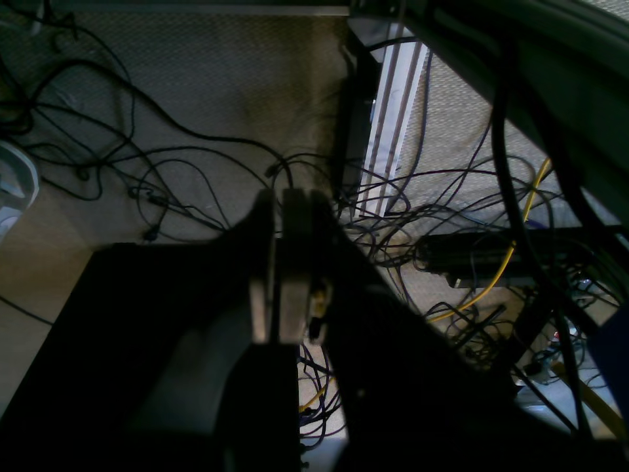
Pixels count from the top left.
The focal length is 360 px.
The z-distance from the camera to the spot at pixel column 57, row 66 is 0.54 m.
Of the two, the spot at pixel column 625, row 81 and the spot at pixel column 275, row 110, the farther is the spot at pixel column 275, row 110.
For the spot at pixel column 46, row 158 versus the spot at pixel column 455, row 306, the deeper object is the spot at pixel column 455, row 306.
The distance between the lens and the spot at pixel column 258, row 79 is 0.57 m.
The picture puts the spot at pixel column 101, row 238 at a depth of 0.78 m.
